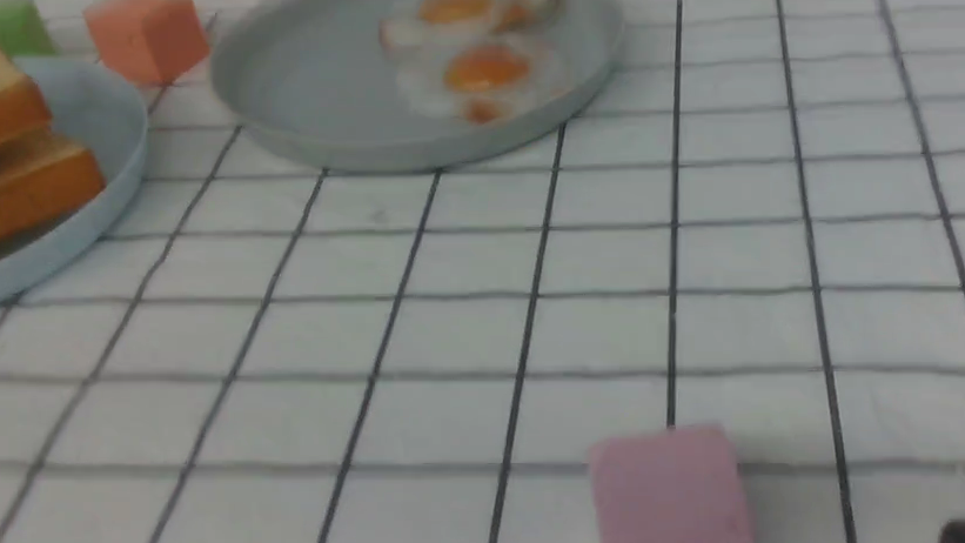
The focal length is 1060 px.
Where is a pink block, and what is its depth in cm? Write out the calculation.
Location: (670, 497)
Edge pixels: (600, 535), (748, 512)
Apparent span = √((748 - 600)² + (535 - 512)²) = 150 px
Actual span ≈ 3.5 cm
Distance from the camera = focal length · actual span / apparent span = 1060 · 3.5 / 150 = 24.7 cm
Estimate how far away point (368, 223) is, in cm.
41.3
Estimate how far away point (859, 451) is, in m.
0.303
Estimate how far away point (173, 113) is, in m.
0.491
